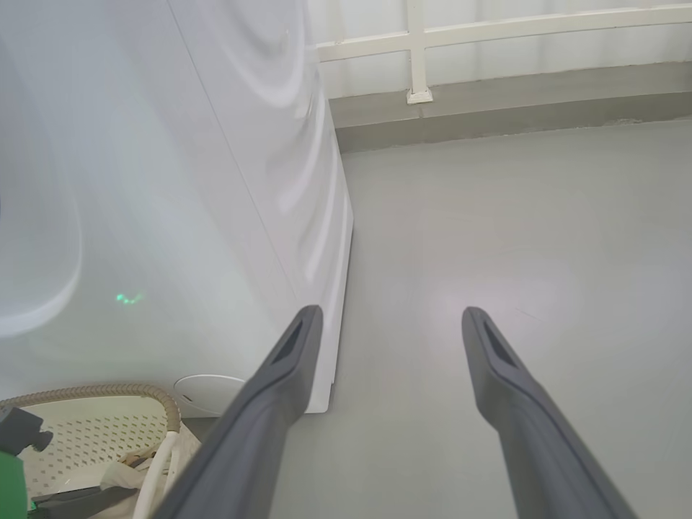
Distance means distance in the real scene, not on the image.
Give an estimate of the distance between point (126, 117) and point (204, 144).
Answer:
1.7 in
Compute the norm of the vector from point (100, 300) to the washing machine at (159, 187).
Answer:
5.7 in
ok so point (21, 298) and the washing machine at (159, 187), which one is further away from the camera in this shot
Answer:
point (21, 298)
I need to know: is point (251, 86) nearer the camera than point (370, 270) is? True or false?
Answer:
true
